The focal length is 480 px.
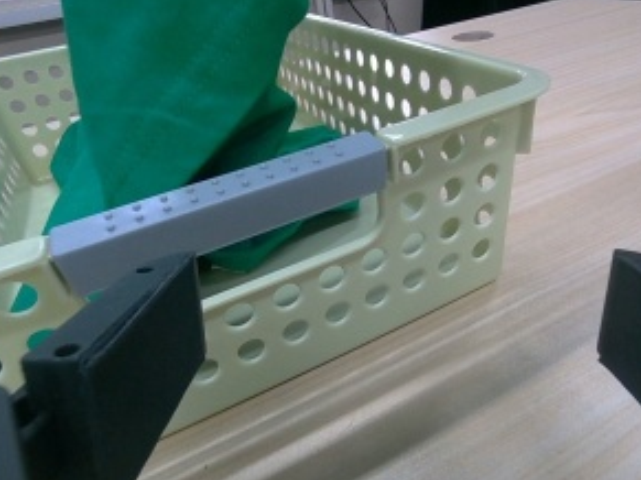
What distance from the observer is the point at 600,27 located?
497 millimetres

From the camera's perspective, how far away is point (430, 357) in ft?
0.54

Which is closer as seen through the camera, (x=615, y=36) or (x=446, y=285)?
(x=446, y=285)

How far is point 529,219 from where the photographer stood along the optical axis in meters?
0.22

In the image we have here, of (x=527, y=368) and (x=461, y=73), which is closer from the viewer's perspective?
(x=527, y=368)

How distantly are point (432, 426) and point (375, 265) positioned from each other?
0.177 feet

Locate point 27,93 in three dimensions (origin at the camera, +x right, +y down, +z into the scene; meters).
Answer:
(-0.192, -0.097, 0.331)

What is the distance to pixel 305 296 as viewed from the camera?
14.9cm

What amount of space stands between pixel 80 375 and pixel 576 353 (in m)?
0.15

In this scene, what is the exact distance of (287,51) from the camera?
0.35 metres

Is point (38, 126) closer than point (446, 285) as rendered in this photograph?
No

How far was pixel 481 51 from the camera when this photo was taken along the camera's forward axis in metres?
0.48

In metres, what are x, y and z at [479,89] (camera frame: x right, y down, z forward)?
(0.058, -0.055, 0.169)

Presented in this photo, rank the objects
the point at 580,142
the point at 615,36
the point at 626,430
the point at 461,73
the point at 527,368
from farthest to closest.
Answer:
1. the point at 615,36
2. the point at 580,142
3. the point at 461,73
4. the point at 527,368
5. the point at 626,430

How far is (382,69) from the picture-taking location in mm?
233

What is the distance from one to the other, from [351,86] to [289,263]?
11.3 cm

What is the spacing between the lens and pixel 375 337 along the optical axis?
0.17 m

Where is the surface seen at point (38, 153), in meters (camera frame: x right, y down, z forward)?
(-0.193, -0.060, 0.346)

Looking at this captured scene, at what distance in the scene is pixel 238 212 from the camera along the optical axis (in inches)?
4.40

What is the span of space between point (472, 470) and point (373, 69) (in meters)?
0.19

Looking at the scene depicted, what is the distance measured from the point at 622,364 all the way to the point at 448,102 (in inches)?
5.10

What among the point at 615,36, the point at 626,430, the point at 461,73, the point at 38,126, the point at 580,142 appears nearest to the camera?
the point at 626,430

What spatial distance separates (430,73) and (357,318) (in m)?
0.11
